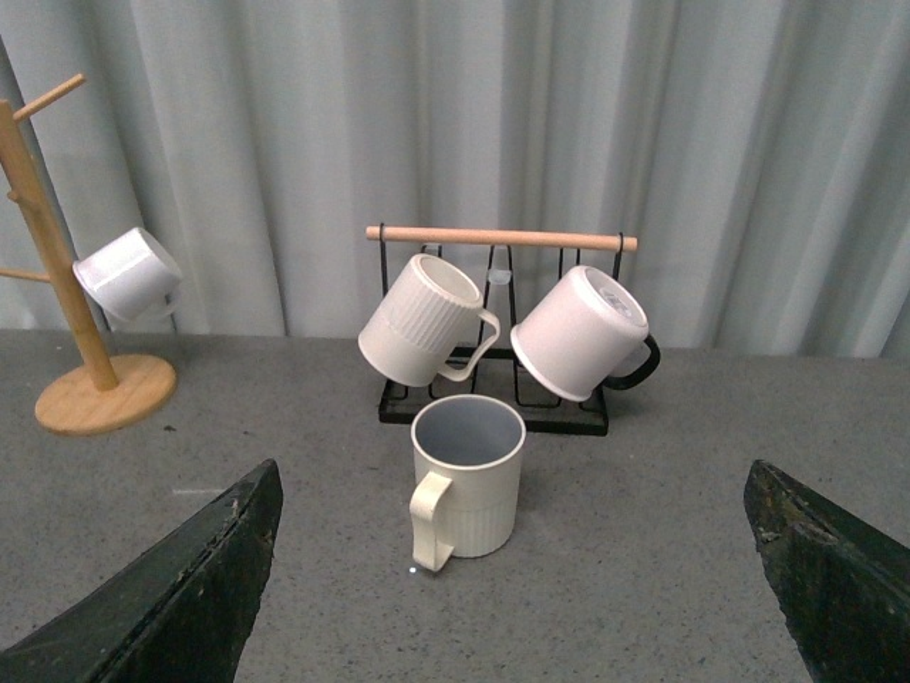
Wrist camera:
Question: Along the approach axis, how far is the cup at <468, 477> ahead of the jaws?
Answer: 20.8 centimeters

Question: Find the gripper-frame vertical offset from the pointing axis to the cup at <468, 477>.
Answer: down 19.4 centimeters

